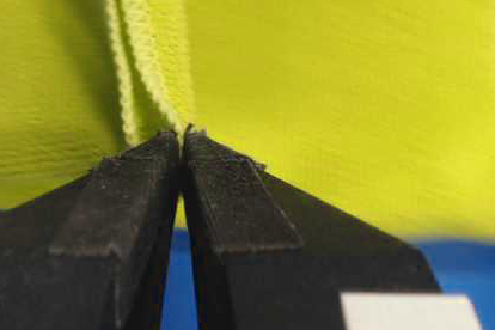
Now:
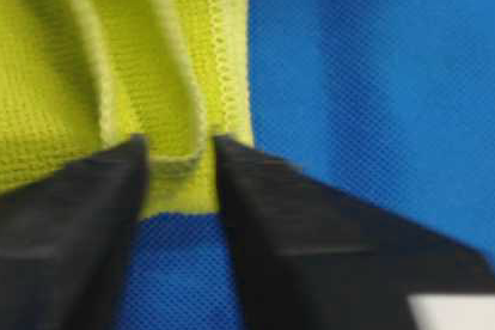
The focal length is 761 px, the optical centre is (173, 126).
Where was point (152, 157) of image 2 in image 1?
moved
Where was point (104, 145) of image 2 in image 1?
moved
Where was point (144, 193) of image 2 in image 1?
on the gripper
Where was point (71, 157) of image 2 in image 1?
moved
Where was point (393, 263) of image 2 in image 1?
on the gripper
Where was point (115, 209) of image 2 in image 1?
on the gripper
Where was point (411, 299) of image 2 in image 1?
on the gripper
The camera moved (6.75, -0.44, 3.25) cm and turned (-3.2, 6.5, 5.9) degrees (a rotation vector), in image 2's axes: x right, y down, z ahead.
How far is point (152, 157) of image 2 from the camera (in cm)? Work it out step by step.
Same point in image 1: it moved, so can't triangulate
Estimated depth ~ 14.3 cm
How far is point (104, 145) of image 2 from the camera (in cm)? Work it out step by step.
Same point in image 1: it moved, so can't triangulate
Estimated depth ~ 13.8 cm
